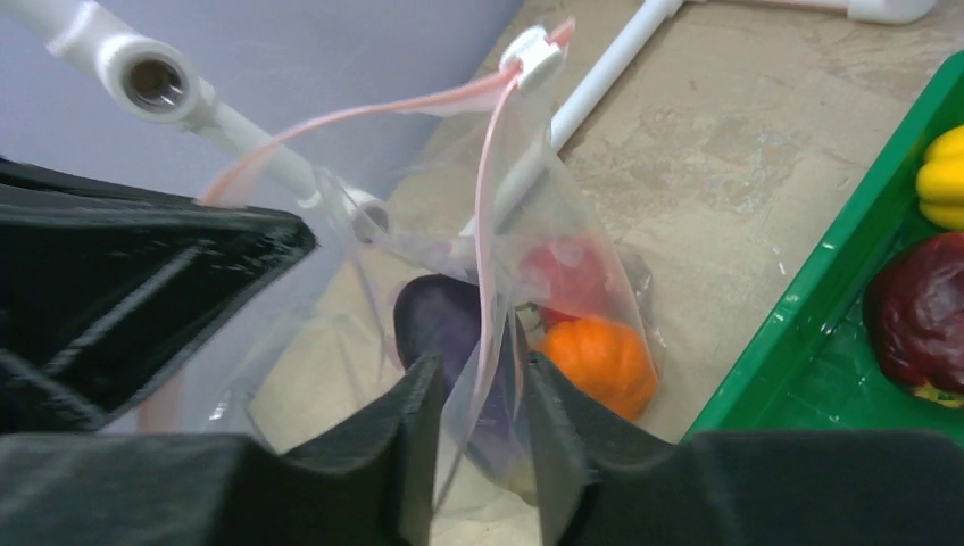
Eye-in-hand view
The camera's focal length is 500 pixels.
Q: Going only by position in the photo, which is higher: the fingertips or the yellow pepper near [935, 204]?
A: the yellow pepper near [935, 204]
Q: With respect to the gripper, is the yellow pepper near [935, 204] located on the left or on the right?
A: right
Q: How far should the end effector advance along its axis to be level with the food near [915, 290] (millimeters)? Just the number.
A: 72
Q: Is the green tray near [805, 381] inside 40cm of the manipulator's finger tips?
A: yes
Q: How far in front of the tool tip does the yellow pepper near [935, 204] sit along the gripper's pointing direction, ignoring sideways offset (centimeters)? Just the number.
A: 13.5
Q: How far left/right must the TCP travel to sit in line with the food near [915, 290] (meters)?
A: 0.204 right
